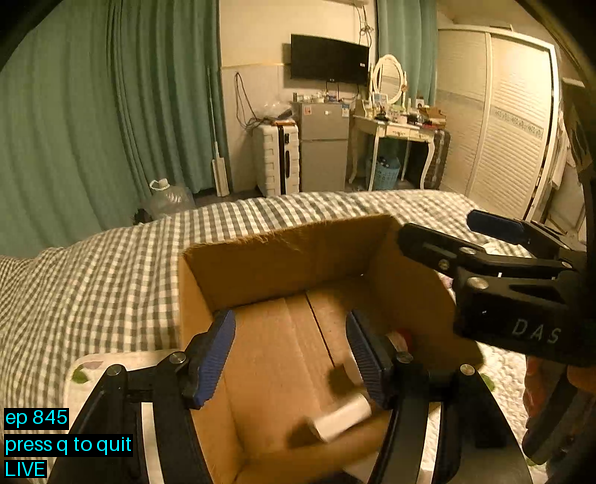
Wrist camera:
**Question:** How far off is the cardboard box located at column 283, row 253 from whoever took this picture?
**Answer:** 0.215 meters

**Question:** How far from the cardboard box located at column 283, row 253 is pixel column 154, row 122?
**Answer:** 2.016 meters

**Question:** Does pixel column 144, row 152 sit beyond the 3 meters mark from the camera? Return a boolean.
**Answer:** false

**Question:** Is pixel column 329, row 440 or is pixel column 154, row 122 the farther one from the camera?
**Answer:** pixel column 154, row 122

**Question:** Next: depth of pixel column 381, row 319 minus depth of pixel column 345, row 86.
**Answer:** -1.345 meters

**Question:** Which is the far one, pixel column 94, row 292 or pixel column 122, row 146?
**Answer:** pixel column 122, row 146

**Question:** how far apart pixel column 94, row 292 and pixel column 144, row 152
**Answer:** 1.893 meters

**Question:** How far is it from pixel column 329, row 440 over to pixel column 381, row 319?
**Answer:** 0.158 meters

